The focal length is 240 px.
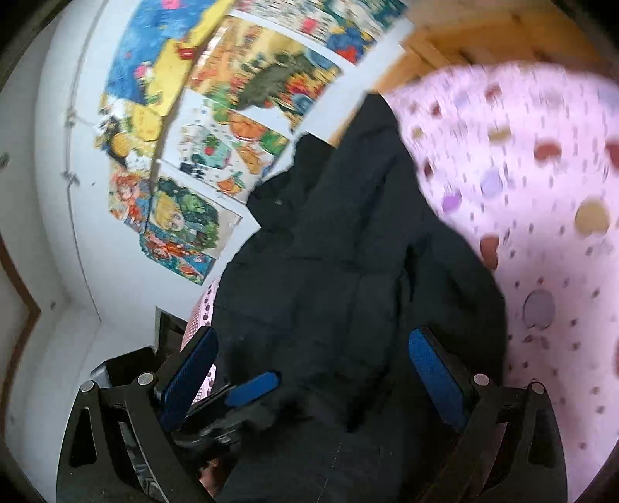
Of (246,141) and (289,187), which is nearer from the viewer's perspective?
(289,187)

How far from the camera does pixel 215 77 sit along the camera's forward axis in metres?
0.47

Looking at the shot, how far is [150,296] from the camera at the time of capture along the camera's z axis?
3.976 ft

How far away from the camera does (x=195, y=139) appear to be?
1.958 ft

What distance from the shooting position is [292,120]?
1.817 feet

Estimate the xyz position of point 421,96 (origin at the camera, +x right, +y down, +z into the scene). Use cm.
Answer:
(10.9, -16.2, 17.6)

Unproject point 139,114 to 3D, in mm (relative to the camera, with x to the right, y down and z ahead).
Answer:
(-558, -472, 511)

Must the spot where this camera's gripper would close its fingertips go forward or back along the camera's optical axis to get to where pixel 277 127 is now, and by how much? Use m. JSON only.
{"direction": "forward", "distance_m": 0.439}

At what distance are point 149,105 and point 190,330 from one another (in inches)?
27.31

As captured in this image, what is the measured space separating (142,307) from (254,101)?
1489 millimetres

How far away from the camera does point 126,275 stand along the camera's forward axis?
111.0cm

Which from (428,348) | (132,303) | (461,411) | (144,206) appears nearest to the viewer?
(461,411)

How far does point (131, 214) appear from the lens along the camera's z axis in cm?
80.3

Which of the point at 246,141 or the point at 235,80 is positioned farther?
the point at 246,141

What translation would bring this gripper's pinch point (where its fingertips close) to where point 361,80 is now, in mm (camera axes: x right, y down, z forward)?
(122, -481, 330)

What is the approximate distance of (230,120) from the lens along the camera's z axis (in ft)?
1.83

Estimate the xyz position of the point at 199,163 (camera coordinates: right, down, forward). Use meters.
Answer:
(-0.355, -0.307, 0.650)

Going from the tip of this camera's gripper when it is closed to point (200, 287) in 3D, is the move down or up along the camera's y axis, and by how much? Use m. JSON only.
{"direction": "down", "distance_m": 0.097}

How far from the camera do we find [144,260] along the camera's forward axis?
0.99m

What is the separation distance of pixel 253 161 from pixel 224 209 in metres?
0.21

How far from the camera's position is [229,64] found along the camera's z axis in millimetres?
440

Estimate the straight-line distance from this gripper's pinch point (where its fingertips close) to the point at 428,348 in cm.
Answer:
6.3

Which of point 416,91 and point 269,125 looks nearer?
point 416,91

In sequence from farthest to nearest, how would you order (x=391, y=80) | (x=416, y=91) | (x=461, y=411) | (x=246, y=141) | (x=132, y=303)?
1. (x=132, y=303)
2. (x=246, y=141)
3. (x=391, y=80)
4. (x=416, y=91)
5. (x=461, y=411)

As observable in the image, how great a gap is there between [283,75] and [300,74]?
0.04 meters

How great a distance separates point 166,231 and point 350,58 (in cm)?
89.8

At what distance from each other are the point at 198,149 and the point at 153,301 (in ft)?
3.54
